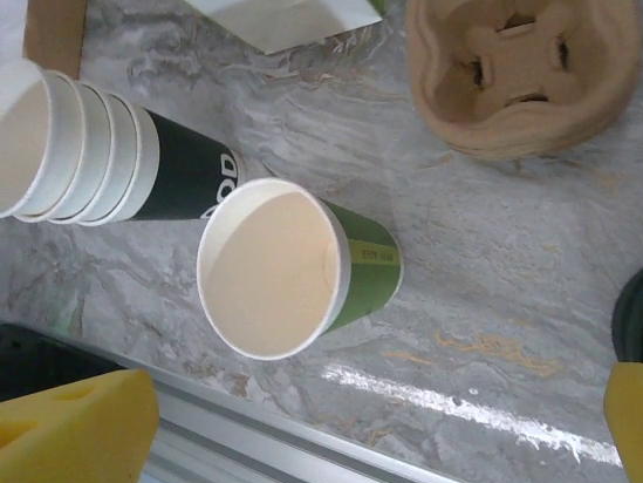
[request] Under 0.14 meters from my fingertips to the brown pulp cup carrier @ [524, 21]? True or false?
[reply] False
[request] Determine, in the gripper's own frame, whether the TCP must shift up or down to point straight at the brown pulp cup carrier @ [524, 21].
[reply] Up
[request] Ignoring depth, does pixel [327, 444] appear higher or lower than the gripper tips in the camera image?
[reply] Lower
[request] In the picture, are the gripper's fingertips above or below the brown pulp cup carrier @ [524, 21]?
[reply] Below
